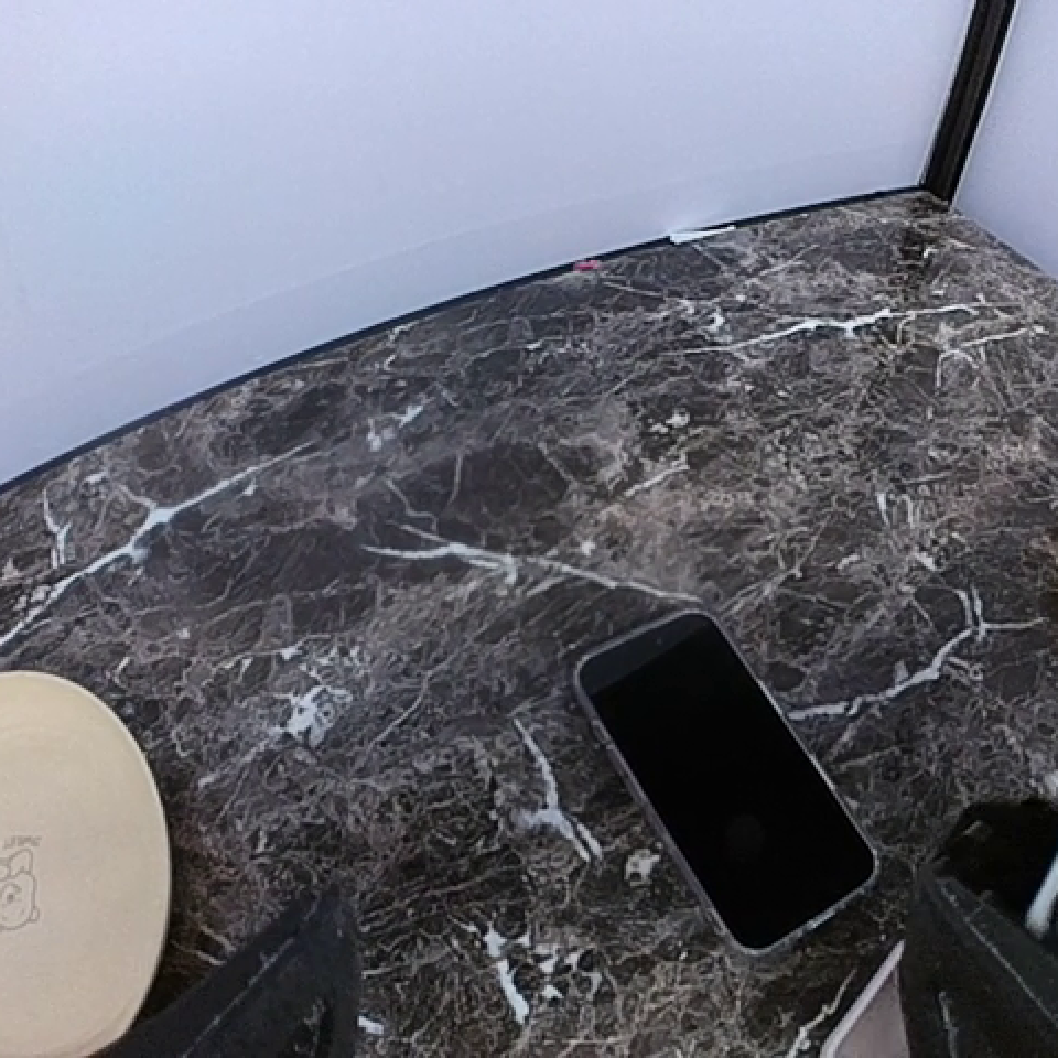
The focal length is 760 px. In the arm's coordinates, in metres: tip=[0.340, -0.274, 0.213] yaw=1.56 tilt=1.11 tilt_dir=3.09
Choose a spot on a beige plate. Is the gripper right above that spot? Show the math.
Beige plate: pixel (25, 860)
Going straight down, the gripper lands at: (590, 1014)
Gap right in the picture ≈ -0.258 m
Gap up in the picture ≈ 0.027 m
Picture right, in the arm's axes = (cos(yaw), sin(yaw)) = (cos(1.56), sin(1.56)) = (0.011, 1.000)
Picture up, in the arm's axes = (-sin(yaw), cos(yaw)) = (-1.000, 0.011)
Move = gap right * picture right + gap up * picture up = -0.258 * (0.011, 1.000) + 0.027 * (-1.000, 0.011) = (-0.030, -0.258) m
Target = tip + move = (0.340, -0.274) + (-0.030, -0.258) = (0.310, -0.532) m
Length of the move = sqrt((-0.030)^2 + (-0.258)^2) = 0.260 m
Lined up (within 0.02 m)? 0.260 >= 0.02, so no
